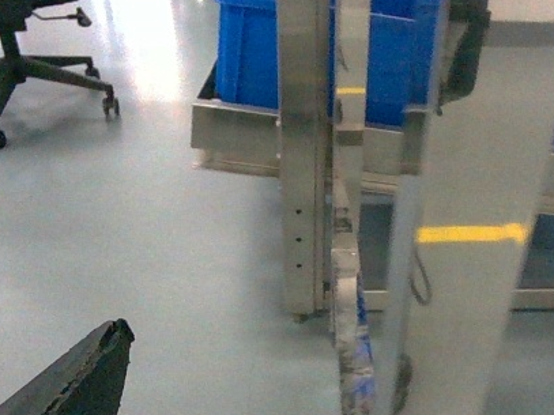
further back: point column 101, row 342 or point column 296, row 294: Point column 296, row 294.
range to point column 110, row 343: 9.6 centimetres.
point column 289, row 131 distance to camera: 73.9 centimetres.
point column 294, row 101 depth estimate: 71.7 centimetres.
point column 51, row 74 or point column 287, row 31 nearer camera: Point column 287, row 31.
